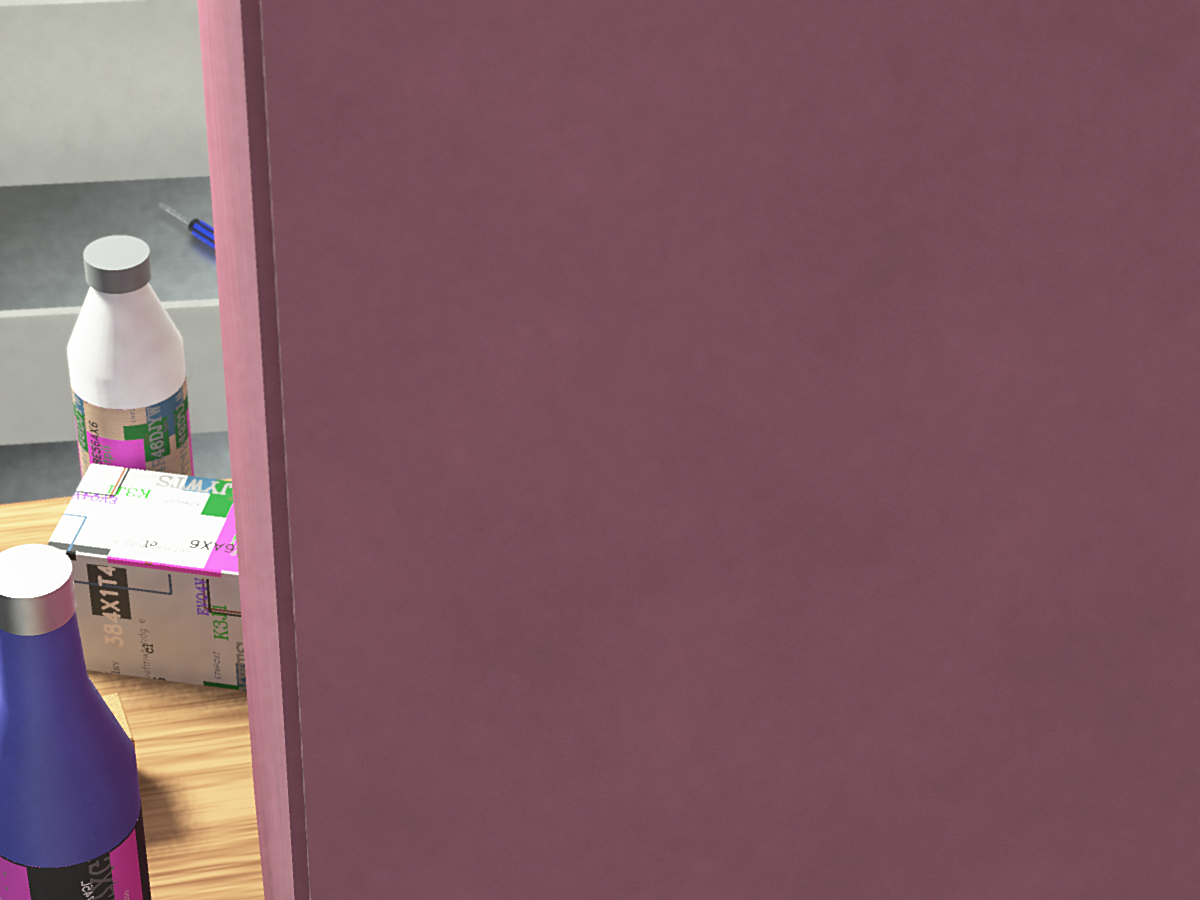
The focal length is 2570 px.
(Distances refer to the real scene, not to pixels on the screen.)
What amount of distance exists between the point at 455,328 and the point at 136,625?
0.708 meters

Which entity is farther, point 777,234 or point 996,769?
point 996,769

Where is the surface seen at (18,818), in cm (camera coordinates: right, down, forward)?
(-21.1, 13.4, 93.3)

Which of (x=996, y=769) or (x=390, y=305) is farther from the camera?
(x=996, y=769)

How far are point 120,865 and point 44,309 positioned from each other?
133.0 centimetres

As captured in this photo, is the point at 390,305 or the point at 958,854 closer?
the point at 390,305

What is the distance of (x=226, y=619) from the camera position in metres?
1.172

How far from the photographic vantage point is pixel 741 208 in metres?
0.503

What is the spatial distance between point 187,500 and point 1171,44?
768 mm

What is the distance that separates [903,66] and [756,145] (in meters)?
0.032

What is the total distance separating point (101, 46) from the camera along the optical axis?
325.8cm

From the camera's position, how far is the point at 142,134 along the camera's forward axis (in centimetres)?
308.1

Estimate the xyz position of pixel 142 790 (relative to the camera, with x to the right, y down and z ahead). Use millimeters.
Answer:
(-203, 151, 1143)

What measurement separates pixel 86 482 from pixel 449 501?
0.705m

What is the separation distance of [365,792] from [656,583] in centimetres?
8.3

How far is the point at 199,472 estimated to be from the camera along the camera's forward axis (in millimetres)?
2535

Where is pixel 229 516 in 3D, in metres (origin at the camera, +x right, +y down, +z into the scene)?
(-0.171, 0.031, 1.188)

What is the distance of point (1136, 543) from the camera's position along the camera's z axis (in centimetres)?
57.4

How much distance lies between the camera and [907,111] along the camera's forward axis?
496mm

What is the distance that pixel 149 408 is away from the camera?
47.41 inches

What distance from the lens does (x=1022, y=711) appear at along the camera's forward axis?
59.9 cm
